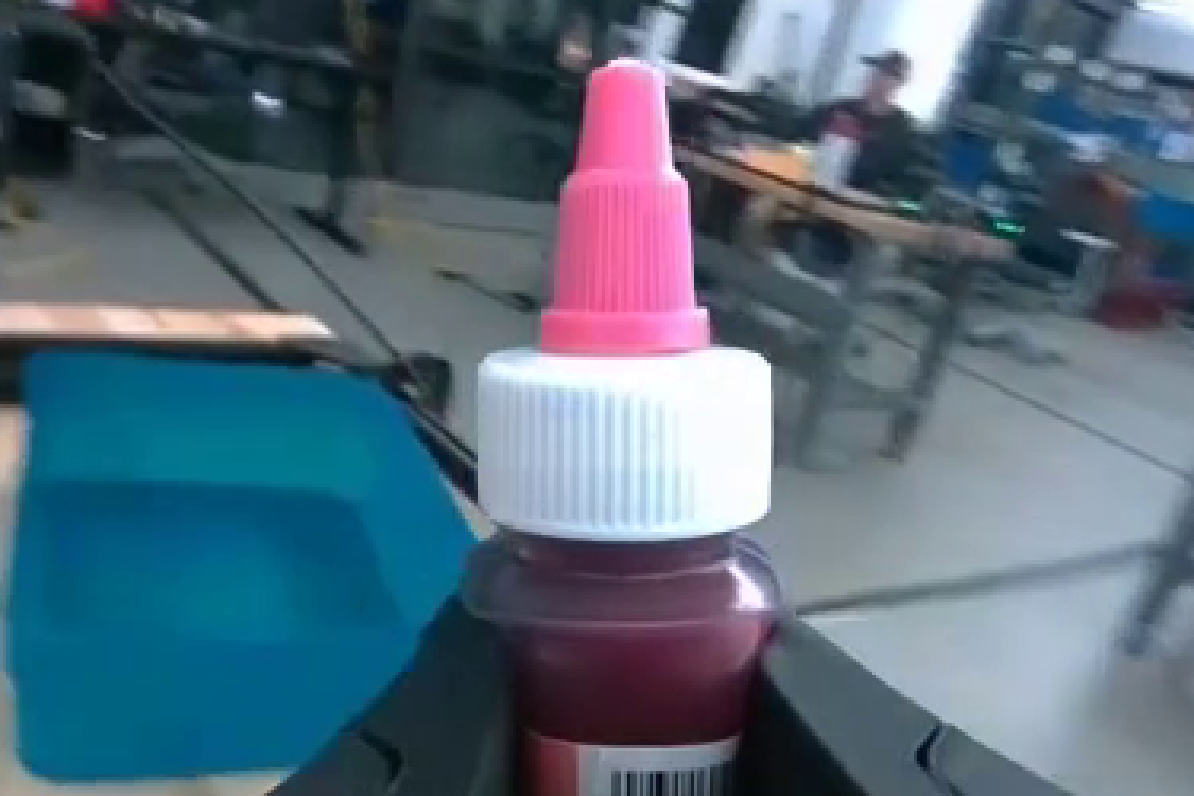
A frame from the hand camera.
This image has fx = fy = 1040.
Estimate depth: the small bottle near column 622, row 581. (in millimeters) Just the number.
88
Figure out the length of the white cap near column 622, row 437. (in millimeters) Just the number.
25
Width of the white cap near column 622, row 437 please. (in millimeters) Just the number.
15
